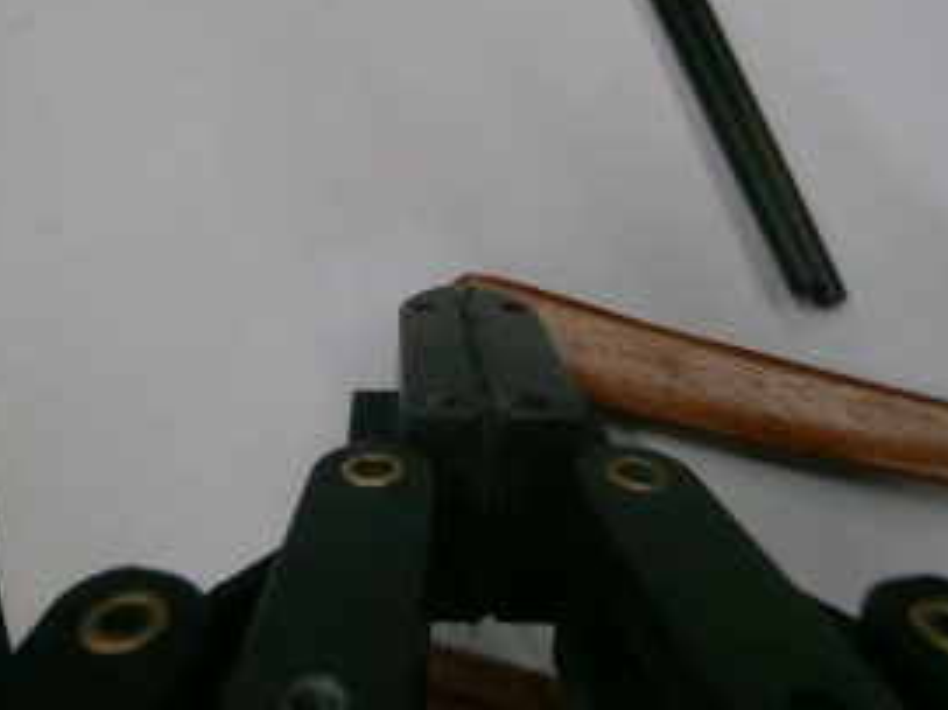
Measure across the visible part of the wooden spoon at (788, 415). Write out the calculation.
Physical size ≈ 1.2 cm
Edges: (780, 447), (802, 366)
Size in the image = √((802 − 780)² + (447 − 366)²) = 84 px
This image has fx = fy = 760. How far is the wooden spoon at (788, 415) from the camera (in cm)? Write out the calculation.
Distance from the camera = focal length × physical size / size in the image = 760 × 1.2 / 84 = 10.9 cm
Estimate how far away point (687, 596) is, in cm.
5.4
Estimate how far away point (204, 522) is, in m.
0.11
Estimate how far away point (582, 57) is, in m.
0.14
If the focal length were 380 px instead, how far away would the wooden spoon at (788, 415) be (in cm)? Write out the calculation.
Distance from the camera = focal length × physical size / size in the image = 380 × 1.2 / 84 = 5.4 cm
